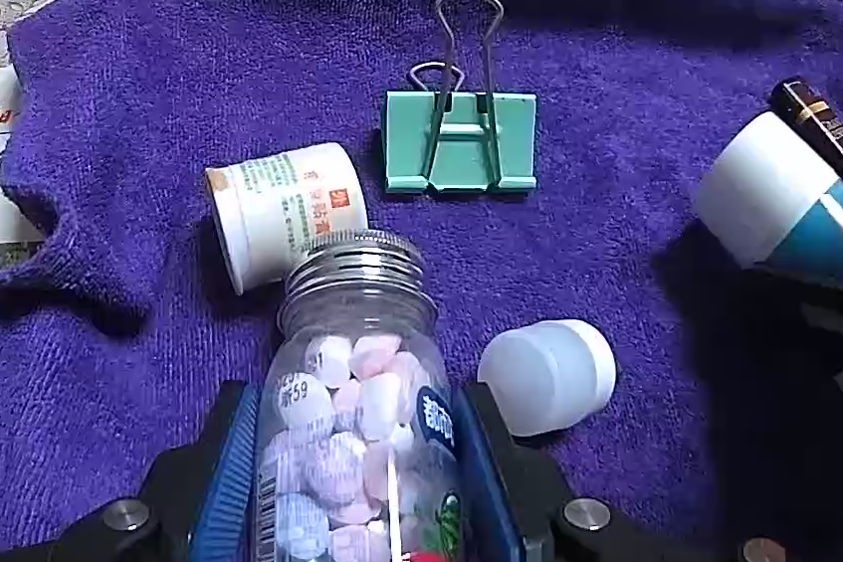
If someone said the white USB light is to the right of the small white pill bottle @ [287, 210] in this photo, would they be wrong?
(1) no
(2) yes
1
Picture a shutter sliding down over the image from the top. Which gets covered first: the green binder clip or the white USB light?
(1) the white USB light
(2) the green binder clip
2
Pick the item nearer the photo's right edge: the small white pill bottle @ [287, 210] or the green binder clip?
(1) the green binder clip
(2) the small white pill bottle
1
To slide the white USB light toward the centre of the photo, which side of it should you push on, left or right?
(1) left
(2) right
2
